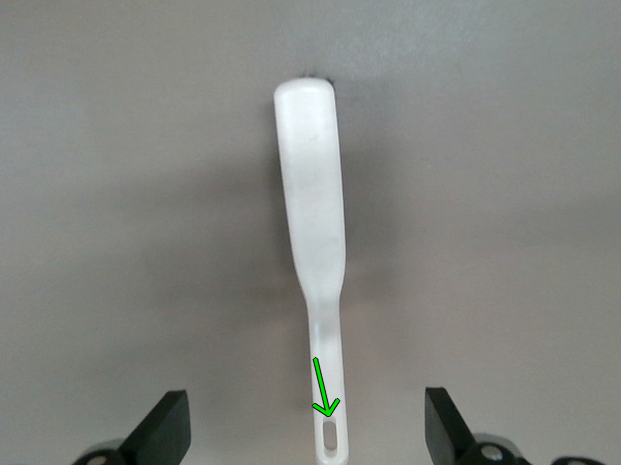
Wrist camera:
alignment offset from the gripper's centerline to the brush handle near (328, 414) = right: 0.008 metres, down: 0.077 metres
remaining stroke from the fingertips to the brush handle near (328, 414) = 0.123 metres
